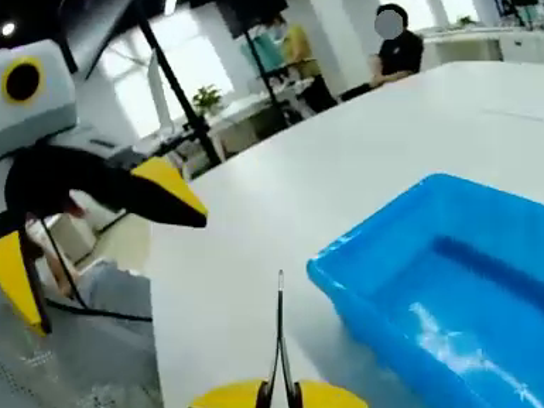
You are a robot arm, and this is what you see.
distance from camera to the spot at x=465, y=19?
3851 mm
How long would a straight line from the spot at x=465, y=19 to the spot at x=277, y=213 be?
6102 mm
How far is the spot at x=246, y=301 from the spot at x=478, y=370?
190 mm
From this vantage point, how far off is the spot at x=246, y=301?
246 mm
